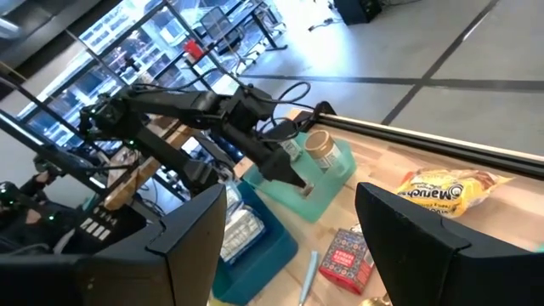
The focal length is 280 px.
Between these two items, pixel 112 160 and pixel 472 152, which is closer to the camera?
pixel 472 152

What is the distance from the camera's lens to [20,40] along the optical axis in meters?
3.225

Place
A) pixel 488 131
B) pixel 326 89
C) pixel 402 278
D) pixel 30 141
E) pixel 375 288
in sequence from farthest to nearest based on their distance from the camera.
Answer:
pixel 326 89, pixel 30 141, pixel 488 131, pixel 375 288, pixel 402 278

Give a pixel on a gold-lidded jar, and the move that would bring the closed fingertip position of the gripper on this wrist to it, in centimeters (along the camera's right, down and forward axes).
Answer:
(320, 150), offset (8.9, -1.9, 44.7)

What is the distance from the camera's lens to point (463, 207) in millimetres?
351

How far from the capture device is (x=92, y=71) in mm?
3603

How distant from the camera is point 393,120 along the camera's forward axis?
1.893 m

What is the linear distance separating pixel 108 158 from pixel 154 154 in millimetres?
2131

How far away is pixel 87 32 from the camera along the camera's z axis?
3404 millimetres

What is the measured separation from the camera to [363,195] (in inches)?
4.41

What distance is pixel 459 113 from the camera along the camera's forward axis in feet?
5.264

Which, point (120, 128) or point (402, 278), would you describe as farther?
point (120, 128)

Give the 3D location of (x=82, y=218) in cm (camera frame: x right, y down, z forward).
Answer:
(-112.4, 40.5, 163.7)

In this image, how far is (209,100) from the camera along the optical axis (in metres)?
0.530

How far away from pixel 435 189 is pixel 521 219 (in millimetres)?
112

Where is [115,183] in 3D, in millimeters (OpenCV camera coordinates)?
(-974, 200, 1719)

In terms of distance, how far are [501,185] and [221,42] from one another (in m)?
4.214

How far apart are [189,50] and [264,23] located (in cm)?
138.3
